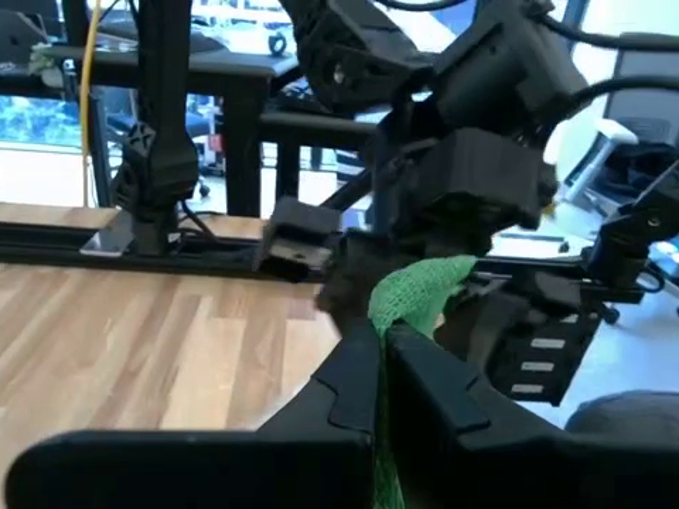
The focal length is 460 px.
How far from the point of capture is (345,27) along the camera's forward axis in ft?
0.948

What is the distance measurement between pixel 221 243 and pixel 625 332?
72.10 inches

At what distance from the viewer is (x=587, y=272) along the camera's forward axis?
624 mm

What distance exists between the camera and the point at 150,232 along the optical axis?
0.550 meters

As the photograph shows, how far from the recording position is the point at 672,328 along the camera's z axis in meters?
1.920

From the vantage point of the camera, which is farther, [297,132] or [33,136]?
[33,136]

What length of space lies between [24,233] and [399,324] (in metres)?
0.657

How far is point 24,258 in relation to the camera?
1.801 feet

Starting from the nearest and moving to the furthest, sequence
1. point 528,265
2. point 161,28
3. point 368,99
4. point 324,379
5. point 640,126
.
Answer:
point 324,379
point 368,99
point 161,28
point 528,265
point 640,126

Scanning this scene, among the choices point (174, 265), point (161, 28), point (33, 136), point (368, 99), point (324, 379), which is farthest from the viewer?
point (33, 136)

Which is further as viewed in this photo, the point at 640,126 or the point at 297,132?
the point at 640,126

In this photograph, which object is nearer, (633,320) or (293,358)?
(293,358)

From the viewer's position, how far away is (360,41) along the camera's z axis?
28.5cm

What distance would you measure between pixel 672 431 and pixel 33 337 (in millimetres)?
678

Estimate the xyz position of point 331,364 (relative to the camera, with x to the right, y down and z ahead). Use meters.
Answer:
(-0.001, 0.019, 0.078)

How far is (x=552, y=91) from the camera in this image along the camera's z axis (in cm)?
22.5

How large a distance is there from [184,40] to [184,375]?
33.0 cm

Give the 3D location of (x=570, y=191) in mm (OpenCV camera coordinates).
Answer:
(1000, -272, 2009)

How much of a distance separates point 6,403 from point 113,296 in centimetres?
16.6

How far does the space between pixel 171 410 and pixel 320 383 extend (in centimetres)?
35.9

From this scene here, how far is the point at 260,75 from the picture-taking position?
32.91 inches

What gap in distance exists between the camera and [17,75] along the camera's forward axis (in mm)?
1539

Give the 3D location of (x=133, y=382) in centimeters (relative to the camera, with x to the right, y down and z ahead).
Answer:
(-18.6, 11.6, 40.3)
